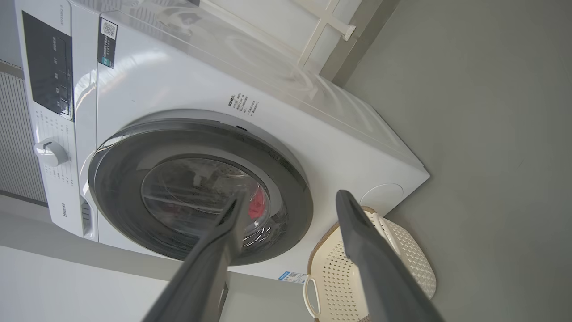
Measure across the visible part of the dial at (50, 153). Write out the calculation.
Physical size ~ 5.3 cm
Opposite edges: (44, 140), (57, 165)
Apparent size = sqrt((57 - 44)**2 + (165 - 140)**2) = 28 px
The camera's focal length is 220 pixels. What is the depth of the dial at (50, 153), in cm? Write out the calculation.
Distance from the camera = focal length * physical size / apparent size = 220 * 5.3 / 28 = 41.6 cm
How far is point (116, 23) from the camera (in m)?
0.31
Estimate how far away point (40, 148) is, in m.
0.42
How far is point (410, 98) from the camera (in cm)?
70.5
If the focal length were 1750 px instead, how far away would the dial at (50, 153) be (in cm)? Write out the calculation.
Distance from the camera = focal length * physical size / apparent size = 1750 * 5.3 / 28 = 331.2 cm
